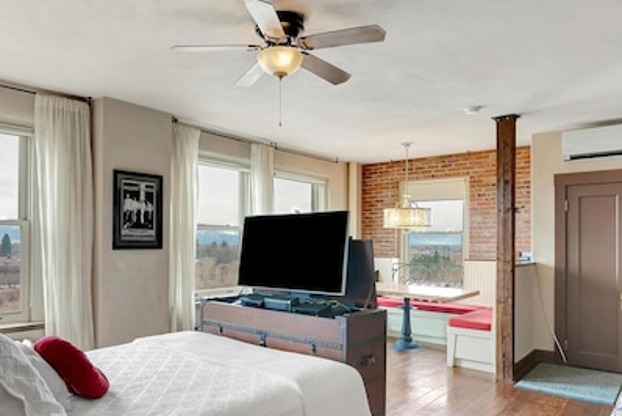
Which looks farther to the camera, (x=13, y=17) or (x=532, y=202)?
(x=532, y=202)

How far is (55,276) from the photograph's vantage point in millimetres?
3615

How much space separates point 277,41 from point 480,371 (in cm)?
396

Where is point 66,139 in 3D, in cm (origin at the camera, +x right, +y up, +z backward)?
(-201, 55, -381)

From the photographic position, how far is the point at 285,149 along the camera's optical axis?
6.21 m

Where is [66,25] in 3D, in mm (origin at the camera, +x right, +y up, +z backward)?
(-1381, 1013, -2690)

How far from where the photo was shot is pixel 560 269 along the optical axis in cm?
529

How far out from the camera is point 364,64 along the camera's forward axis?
11.1 ft

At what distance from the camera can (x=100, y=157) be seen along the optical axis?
3.93 m

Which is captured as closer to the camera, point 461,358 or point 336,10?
point 336,10

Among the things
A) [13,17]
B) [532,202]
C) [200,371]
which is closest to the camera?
[200,371]

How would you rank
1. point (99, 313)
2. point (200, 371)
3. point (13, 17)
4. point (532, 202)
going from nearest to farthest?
1. point (200, 371)
2. point (13, 17)
3. point (99, 313)
4. point (532, 202)

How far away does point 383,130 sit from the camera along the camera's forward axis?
532cm

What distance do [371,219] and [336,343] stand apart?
16.6ft

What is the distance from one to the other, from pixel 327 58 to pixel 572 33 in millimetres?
1432

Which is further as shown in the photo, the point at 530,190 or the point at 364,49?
the point at 530,190

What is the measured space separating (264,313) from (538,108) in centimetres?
324

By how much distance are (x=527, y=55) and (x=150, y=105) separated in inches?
118

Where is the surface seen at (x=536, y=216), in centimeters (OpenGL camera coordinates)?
(251, -12, -546)

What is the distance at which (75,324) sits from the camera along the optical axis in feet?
12.1

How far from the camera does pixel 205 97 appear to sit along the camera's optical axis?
406 cm

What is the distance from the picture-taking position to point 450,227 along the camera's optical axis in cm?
682

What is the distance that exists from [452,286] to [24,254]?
17.3 feet
